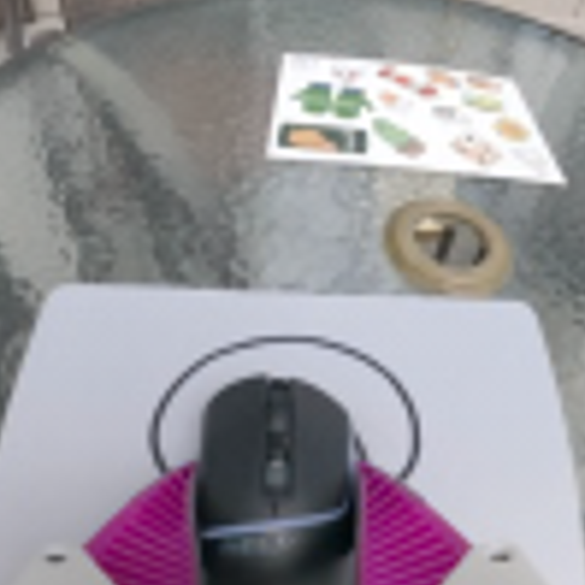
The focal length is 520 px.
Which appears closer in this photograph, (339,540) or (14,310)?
(339,540)

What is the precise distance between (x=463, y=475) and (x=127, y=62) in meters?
0.432

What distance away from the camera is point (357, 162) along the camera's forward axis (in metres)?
0.337

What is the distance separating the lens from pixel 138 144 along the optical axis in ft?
1.146

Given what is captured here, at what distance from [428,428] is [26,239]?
255 millimetres

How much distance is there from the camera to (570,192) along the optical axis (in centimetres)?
32.9

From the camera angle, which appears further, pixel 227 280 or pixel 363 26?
pixel 363 26

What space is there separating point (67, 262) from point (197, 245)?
0.078 metres

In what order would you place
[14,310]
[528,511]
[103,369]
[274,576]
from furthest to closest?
[14,310], [103,369], [528,511], [274,576]

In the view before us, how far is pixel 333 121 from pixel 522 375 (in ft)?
0.743

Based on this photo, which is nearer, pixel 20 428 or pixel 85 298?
pixel 20 428

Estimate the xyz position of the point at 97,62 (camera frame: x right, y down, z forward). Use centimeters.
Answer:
(-18.4, -21.9, 43.3)

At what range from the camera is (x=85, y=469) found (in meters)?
0.205

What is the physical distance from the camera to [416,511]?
4.82 inches

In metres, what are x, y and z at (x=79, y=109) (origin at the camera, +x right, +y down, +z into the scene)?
(-0.174, -0.150, 0.382)

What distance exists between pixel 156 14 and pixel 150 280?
1.247 ft

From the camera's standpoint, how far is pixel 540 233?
0.992 feet

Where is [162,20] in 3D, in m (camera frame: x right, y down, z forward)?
(-0.137, -0.291, 0.489)

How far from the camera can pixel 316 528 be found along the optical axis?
12.9cm

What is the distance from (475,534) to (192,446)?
129 mm

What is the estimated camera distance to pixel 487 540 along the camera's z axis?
0.190m

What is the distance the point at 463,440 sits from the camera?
0.219 meters

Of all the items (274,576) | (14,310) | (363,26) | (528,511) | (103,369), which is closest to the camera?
(274,576)
